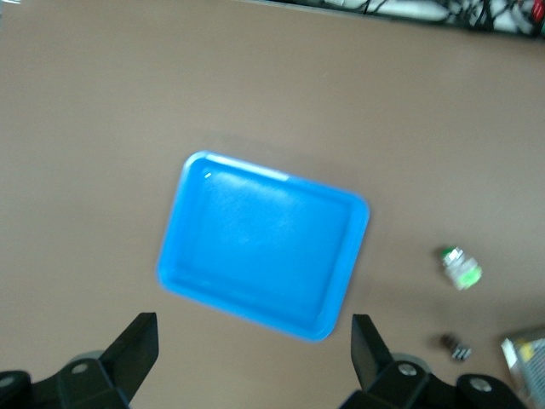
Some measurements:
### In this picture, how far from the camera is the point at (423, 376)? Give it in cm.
Close to 10.1 centimetres.

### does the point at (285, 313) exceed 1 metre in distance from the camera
no

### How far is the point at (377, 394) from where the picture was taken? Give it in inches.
I'd estimate 3.5 inches.

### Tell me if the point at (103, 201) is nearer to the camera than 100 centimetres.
yes

